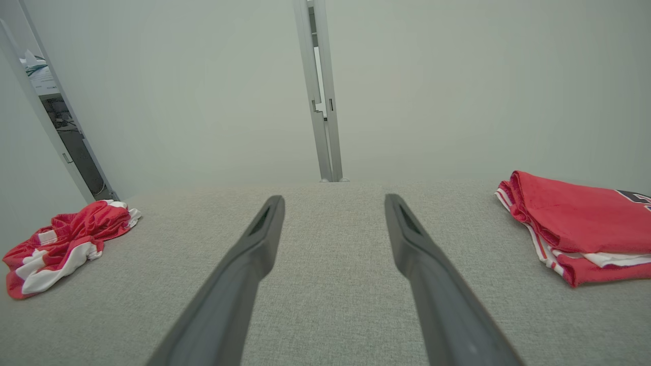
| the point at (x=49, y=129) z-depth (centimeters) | 77 |
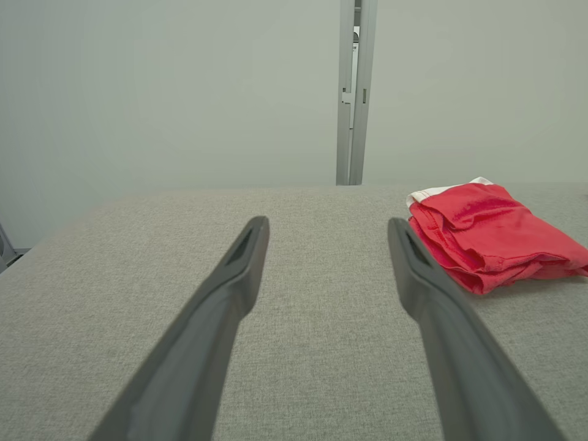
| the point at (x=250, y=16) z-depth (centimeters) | 65 |
